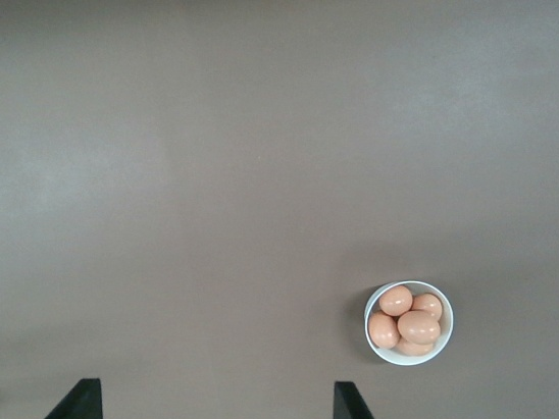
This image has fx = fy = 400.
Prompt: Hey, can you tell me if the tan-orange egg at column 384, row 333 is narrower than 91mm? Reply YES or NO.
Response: YES.

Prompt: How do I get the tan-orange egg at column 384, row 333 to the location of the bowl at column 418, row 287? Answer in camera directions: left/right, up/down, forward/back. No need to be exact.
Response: 55mm to the right, then 58mm up, then 20mm forward.

